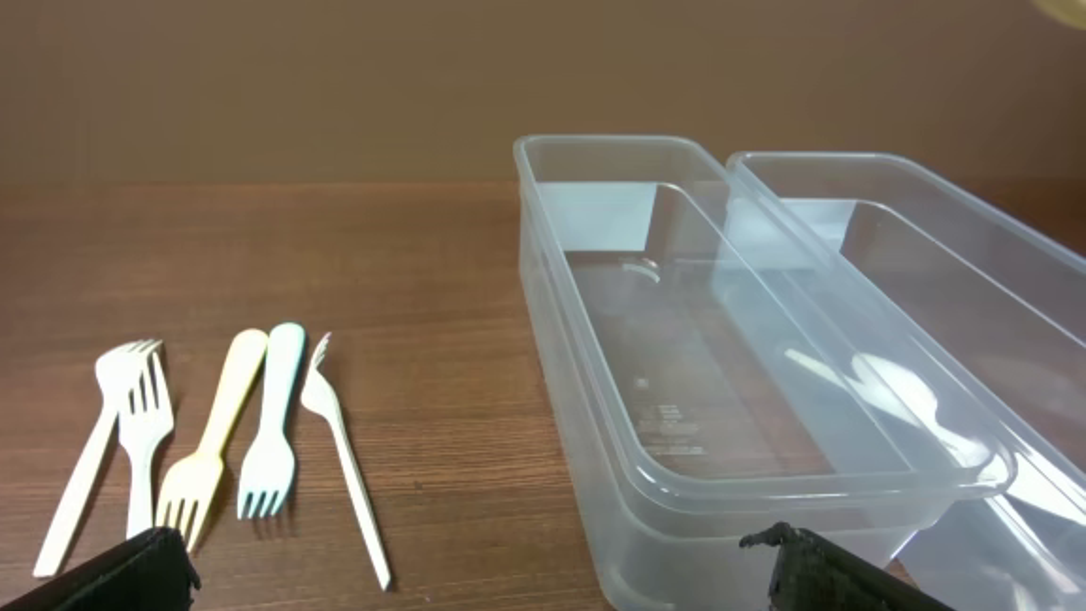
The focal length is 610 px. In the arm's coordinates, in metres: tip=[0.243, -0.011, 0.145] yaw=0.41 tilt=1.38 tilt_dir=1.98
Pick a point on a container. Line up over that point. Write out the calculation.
Container: pixel (740, 425)
Going straight down, the gripper lands: below the image
Offset right in the image: about 0.150 m
Offset up in the image: about 0.192 m
Image right, in the arm's axes = (cos(yaw), sin(yaw)) = (cos(0.41), sin(0.41)) = (0.917, 0.399)
Image up, in the arm's axes = (-sin(yaw), cos(yaw)) = (-0.399, 0.917)
Move = offset right * image right + offset up * image up = 0.150 * (0.917, 0.399) + 0.192 * (-0.399, 0.917) = (0.061, 0.236) m
Goal = tip + move = (0.243, -0.011) + (0.061, 0.236) = (0.304, 0.225) m
Length of the move = sqrt(0.061^2 + 0.236^2) = 0.244 m
Lined up to begin with (within 0.02 m)? 0.244 >= 0.02, so no
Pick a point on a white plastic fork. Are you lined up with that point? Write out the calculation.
White plastic fork: pixel (266, 472)
Going straight down, the gripper lands: below the image
Offset right in the image: about -0.101 m
Offset up in the image: about 0.143 m
Image right, in the arm's axes = (cos(yaw), sin(yaw)) = (cos(0.41), sin(0.41)) = (0.917, 0.399)
Image up, in the arm's axes = (-sin(yaw), cos(yaw)) = (-0.399, 0.917)
Move = offset right * image right + offset up * image up = -0.101 * (0.917, 0.399) + 0.143 * (-0.399, 0.917) = (-0.150, 0.091) m
Goal = tip + move = (0.243, -0.011) + (-0.150, 0.091) = (0.093, 0.080) m
Length of the move = sqrt((-0.150)^2 + 0.091^2) = 0.175 m
Lined up (within 0.02 m)? 0.175 >= 0.02, so no
